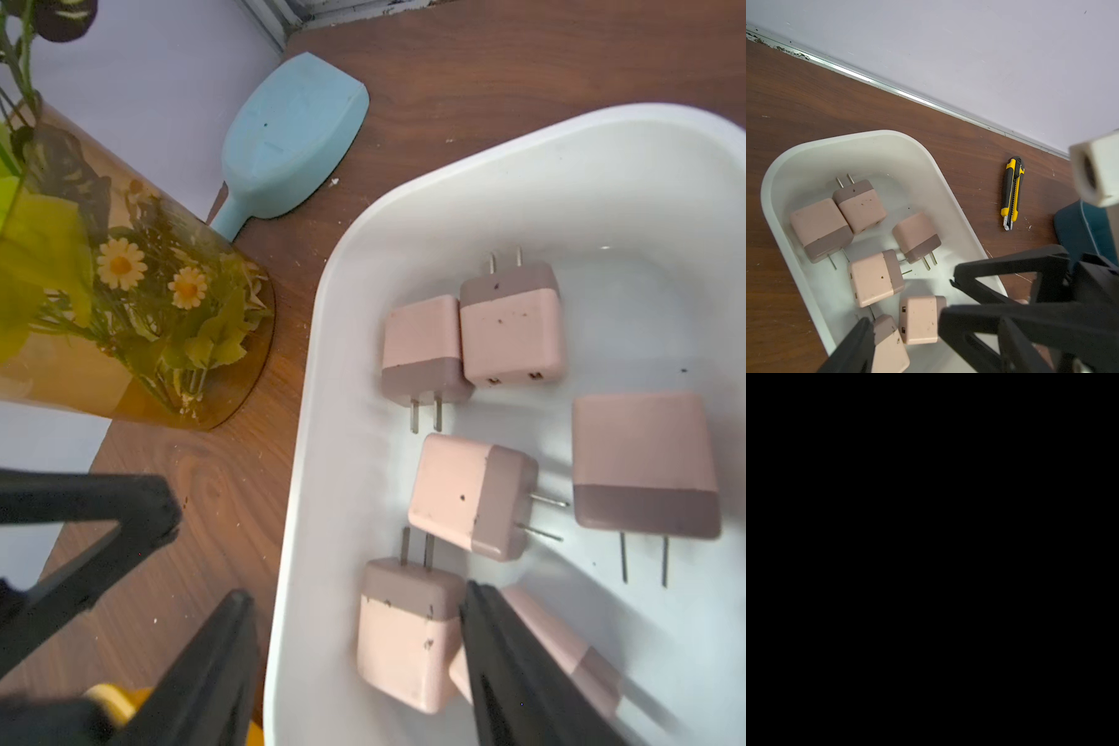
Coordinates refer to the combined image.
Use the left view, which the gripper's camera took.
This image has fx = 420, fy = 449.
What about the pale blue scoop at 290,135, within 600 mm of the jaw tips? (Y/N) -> Y
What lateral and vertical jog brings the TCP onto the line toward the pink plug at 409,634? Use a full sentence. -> Lining the jaws up with the pink plug at 409,634 requires a translation of 25 mm right and 74 mm down.
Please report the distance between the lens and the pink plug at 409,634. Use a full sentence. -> Along the camera's viewing axis, the pink plug at 409,634 is 168 mm out.
